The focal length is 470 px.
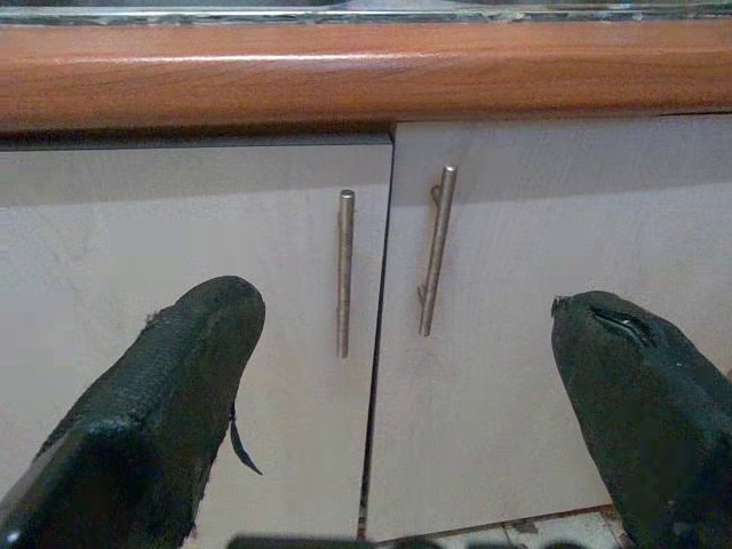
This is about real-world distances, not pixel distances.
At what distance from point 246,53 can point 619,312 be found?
8.25 inches

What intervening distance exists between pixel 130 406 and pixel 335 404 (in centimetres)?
38.8

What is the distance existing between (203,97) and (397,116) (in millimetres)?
101

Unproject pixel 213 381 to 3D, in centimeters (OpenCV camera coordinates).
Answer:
(-2.6, 1.7, 7.7)

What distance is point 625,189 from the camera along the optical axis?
1.098 ft

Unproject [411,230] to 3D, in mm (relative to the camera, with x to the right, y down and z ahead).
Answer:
(29, -33, 320)

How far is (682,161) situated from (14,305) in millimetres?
474

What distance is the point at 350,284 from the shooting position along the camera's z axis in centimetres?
32.9

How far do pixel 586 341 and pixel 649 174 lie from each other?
0.302 metres

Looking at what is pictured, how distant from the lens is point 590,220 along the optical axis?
348 mm

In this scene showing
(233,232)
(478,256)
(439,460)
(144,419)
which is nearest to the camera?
(144,419)

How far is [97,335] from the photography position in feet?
1.104

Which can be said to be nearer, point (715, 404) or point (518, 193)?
point (715, 404)

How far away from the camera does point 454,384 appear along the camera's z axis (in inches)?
17.72

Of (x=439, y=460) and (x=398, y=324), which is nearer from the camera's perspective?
(x=398, y=324)

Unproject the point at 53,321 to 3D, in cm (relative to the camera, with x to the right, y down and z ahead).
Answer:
(-22.2, 3.0, 32.2)

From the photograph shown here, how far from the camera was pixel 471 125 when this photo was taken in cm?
27.4

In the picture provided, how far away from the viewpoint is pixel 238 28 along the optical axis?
0.834 ft

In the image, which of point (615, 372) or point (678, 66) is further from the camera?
point (678, 66)

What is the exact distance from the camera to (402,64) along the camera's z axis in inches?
9.31

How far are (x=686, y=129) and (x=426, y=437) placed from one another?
0.369 m

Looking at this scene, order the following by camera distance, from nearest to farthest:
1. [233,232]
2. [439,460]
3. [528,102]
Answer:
[528,102] → [233,232] → [439,460]

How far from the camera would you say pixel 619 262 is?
0.385 metres
